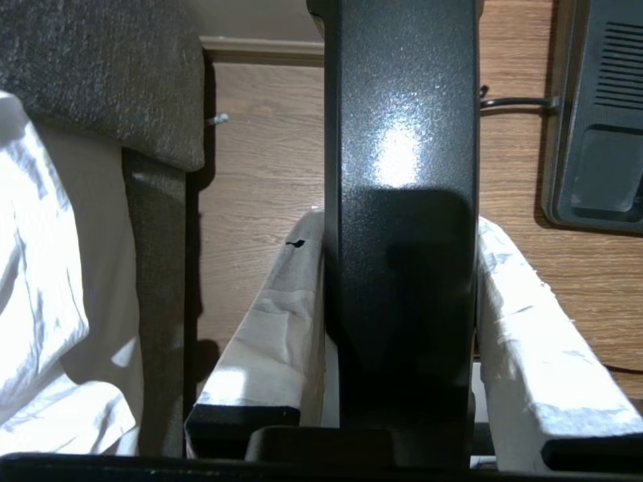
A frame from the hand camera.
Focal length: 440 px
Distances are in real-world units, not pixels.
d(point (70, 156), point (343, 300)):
42.8 centimetres
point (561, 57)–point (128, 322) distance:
52.7 centimetres
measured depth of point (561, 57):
29.6 centimetres
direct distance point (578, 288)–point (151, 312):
54.6 centimetres
